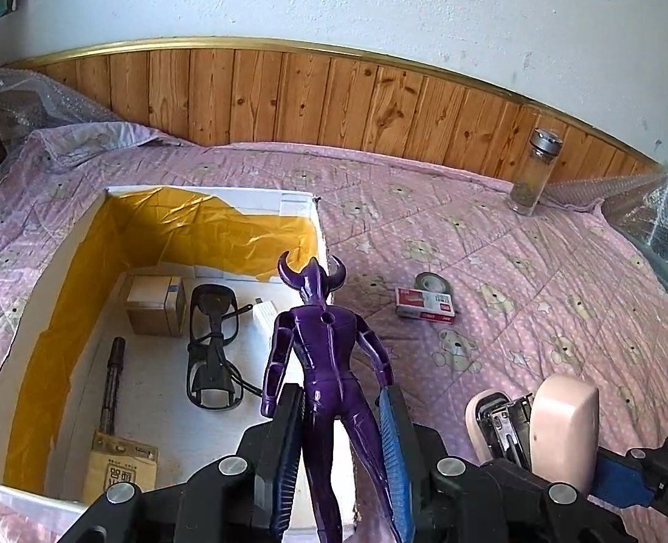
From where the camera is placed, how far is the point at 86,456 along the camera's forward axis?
0.233 m

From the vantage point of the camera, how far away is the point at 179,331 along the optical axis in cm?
34.5

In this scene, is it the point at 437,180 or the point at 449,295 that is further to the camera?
the point at 437,180

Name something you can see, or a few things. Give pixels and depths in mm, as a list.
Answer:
- small carton (153, 305): 320 mm
- black marker (113, 379): 286 mm
- red-and-white staple box (426, 305): 422 mm
- tan packet (121, 473): 210 mm
- open cardboard box (31, 312): 209 mm

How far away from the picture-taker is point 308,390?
0.115m

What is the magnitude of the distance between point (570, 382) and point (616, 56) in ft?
3.049

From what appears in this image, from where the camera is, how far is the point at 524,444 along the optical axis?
0.102m

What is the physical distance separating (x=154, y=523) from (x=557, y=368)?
468 mm

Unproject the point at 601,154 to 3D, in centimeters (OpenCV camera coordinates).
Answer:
(67.1, -31.2, 73.6)

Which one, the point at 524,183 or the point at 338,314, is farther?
the point at 524,183

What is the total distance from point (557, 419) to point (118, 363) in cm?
34.5

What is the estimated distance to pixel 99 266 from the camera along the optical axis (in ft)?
1.085

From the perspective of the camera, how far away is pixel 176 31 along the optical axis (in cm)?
57.3

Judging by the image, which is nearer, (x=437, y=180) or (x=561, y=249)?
(x=561, y=249)

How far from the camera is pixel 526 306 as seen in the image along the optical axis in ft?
1.580

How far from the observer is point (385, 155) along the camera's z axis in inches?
30.13

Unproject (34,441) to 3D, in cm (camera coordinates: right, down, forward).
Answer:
(-22.3, 11.9, 18.7)

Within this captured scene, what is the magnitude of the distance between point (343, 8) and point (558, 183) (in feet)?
2.086
